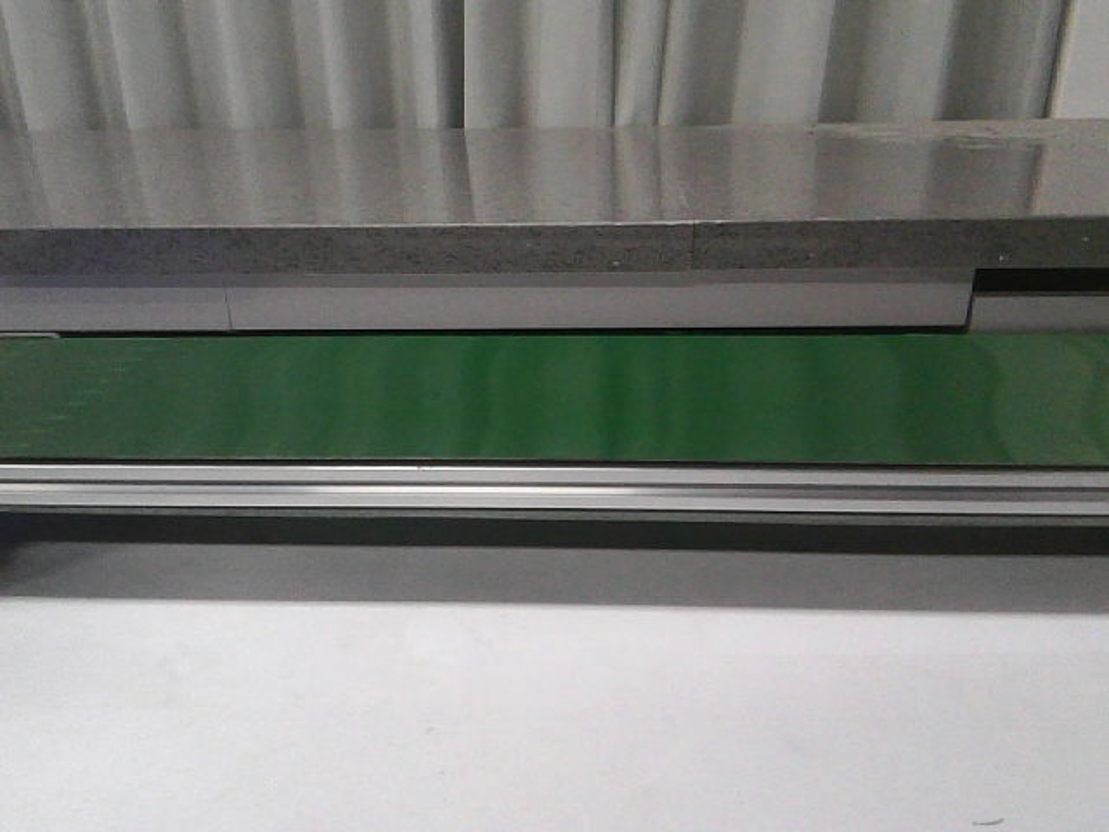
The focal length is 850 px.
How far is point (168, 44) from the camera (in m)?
1.253
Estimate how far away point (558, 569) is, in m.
0.402
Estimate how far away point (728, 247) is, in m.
0.645
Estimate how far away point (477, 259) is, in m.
0.661
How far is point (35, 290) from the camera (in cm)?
69.9
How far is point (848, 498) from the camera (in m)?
0.358
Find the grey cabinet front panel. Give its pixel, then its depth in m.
(733, 300), 0.679 m
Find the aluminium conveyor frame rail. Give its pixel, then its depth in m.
(688, 489), 0.360 m
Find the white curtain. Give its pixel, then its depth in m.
(66, 65), 1.261 m
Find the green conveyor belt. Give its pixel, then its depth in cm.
(1023, 397), 39.8 cm
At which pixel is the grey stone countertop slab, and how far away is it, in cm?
(354, 198), 129.0 cm
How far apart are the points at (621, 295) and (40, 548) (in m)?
0.435
